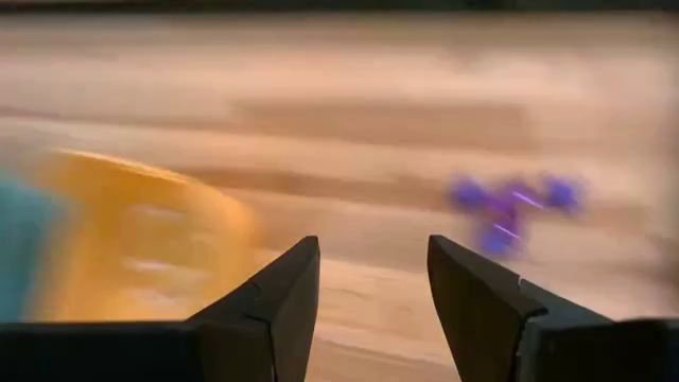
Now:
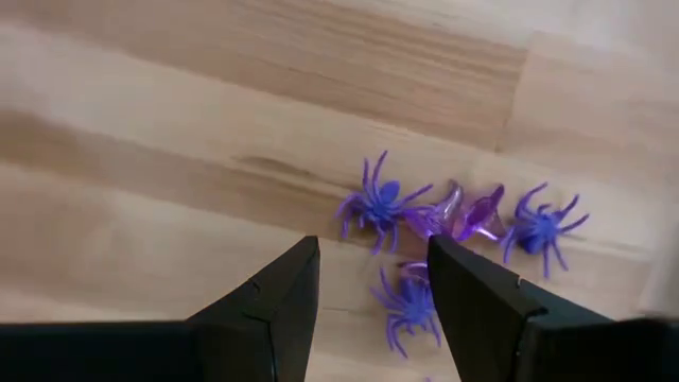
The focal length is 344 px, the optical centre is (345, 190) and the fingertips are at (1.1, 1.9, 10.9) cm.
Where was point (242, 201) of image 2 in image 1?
[394, 197]
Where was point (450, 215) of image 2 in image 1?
[509, 195]
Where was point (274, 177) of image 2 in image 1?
[407, 184]
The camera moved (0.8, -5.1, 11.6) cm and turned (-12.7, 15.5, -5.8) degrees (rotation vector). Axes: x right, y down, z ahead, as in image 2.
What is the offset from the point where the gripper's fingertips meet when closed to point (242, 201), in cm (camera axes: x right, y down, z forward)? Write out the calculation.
In image 1: (394, 197)
Lens distortion: small
Without the rotation = (394, 197) rotated by (12.7, -15.5, 5.8) degrees = (303, 120)
Disparity in y = 120 - 201 = -81 px
Pixels from centre = 120 - 190 = -70 px
Depth = (focal length · move down - pixels from centre · move ahead) / disparity = (344 · (-5.1) - (-70) · 11.6) / (-81) = (-1754.4 - (-812)) / (-81) = -942.4 / (-81) = 11.6 cm
Right of the camera = (x - centre x) · depth / focal length = (242 - 345) · 11.6 / 344 = -3.5 cm
Down from the camera = (y - centre y) · depth / focal length = (201 - 190) · 11.6 / 344 = 0.4 cm
Offset = (right, down, depth) - fingertips = (-3.5, 0.4, 11.6) - (1.1, 1.9, 10.9) = (-4.6, -1.5, 0.7) cm
Between the fingers? maybe
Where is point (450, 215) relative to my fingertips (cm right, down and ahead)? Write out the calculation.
In image 1: (509, 195)
Lens distortion: small
Without the rotation = (509, 195) rotated by (12.7, -15.5, 5.8) degrees = (410, 131)
Disparity in y = 131 - 215 = -84 px
Pixels from centre = 131 - 190 = -59 px
Depth = (focal length · move down - pixels from centre · move ahead) / disparity = (344 · (-5.1) - (-59) · 11.6) / (-84) = (-1754.4 - (-684.4)) / (-84) = -1070 / (-84) = 12.7 cm
Right of the camera = (x - centre x) · depth / focal length = (450 - 345) · 12.7 / 344 = 3.9 cm
Down from the camera = (y - centre y) · depth / focal length = (215 - 190) · 12.7 / 344 = 0.9 cm
Offset = (right, down, depth) - fingertips = (3.9, 0.9, 12.7) - (1.1, 1.9, 10.9) = (2.8, -1.0, 1.8) cm
Between the fingers? no
